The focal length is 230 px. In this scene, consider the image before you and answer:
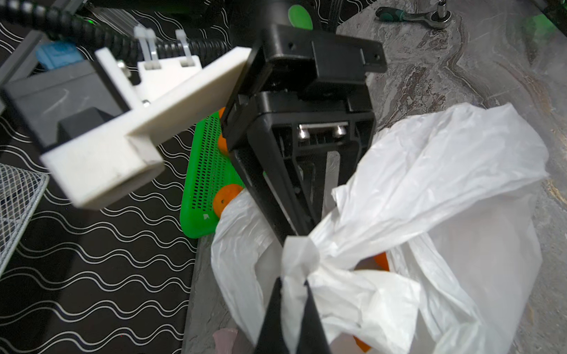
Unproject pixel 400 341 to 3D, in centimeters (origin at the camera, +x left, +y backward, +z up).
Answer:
(-4.5, -9.1, -5.8)

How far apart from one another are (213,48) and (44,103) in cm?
7.4

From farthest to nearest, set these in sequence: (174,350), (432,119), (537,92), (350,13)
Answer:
(350,13), (174,350), (537,92), (432,119)

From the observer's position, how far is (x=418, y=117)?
13.2cm

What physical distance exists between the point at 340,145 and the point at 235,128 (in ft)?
0.189

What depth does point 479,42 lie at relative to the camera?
0.336 m

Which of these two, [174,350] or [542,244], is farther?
[174,350]

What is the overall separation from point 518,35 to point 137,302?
30.50 inches

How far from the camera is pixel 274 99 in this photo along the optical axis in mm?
103

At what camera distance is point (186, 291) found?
57.4 centimetres

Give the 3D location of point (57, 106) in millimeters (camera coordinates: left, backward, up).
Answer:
(75, -81, 22)

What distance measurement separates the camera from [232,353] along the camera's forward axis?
42.6 cm

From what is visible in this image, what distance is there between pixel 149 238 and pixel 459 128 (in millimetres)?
593

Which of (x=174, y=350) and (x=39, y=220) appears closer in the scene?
(x=39, y=220)

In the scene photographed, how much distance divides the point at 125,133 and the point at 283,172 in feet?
0.203

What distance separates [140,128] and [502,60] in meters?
0.452

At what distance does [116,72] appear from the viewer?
8.9cm

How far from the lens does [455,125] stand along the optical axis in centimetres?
11.9

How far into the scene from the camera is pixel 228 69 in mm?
102

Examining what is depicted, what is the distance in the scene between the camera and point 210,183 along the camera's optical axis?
555 millimetres

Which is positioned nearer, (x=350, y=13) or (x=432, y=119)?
(x=432, y=119)

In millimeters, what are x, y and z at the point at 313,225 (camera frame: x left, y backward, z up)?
(-15, -116, -22)

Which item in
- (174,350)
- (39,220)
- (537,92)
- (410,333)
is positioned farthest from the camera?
(174,350)
